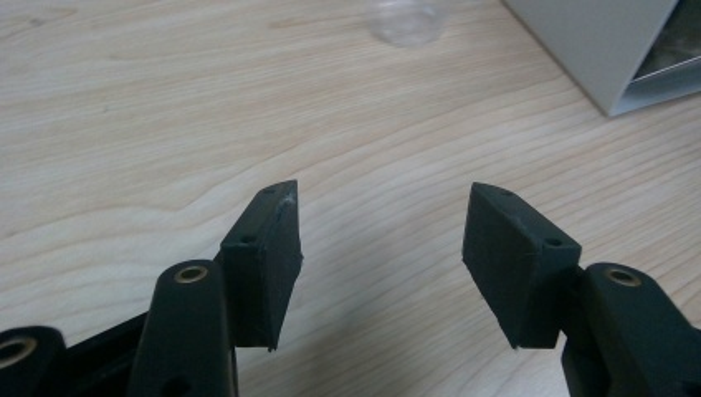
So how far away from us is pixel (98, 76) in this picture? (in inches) about 7.5 in
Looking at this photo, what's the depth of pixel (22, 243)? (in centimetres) about 14.5 cm
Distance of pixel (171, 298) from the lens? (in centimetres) about 6.2 cm
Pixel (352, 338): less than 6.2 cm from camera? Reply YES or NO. NO
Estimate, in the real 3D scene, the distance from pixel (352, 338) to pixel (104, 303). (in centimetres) about 9.5 cm
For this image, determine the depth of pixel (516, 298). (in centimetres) about 7.9 cm
